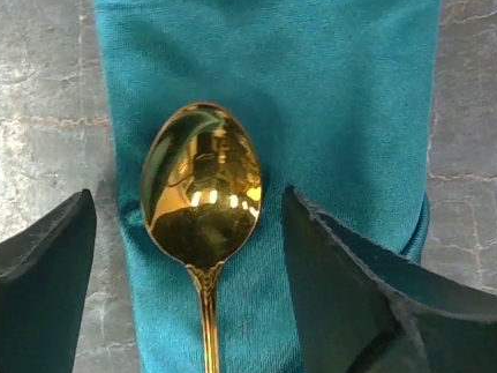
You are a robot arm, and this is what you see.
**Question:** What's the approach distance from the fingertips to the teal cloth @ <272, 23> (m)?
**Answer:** roughly 0.033 m

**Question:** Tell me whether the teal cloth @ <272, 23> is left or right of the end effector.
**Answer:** right

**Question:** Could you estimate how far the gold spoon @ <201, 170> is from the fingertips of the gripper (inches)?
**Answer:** roughly 0.7 in

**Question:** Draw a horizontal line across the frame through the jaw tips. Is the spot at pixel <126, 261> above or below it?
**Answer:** below

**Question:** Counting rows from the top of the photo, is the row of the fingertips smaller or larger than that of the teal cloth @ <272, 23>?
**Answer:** larger

